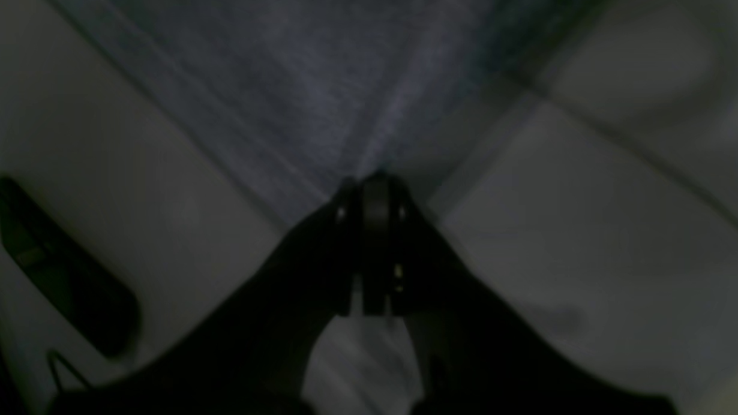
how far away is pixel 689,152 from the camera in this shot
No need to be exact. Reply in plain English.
The depth of pixel 689,152 is 8 cm.
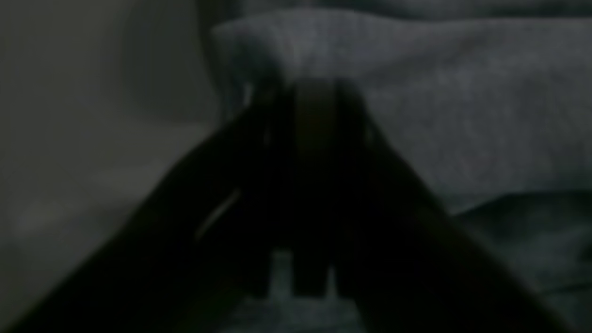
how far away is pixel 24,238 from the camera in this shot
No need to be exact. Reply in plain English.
The depth of pixel 24,238 is 15 cm.
